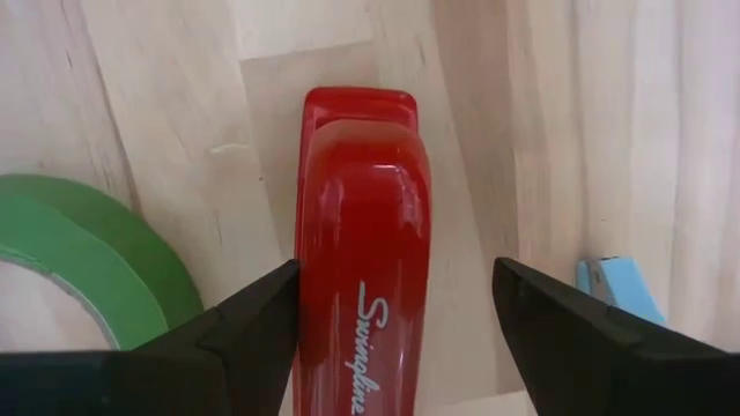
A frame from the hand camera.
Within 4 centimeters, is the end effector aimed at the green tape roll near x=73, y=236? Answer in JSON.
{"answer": false}
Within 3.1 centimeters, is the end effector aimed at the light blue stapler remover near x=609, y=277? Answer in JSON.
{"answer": false}
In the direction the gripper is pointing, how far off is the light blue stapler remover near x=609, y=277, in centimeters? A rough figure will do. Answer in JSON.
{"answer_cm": 2}
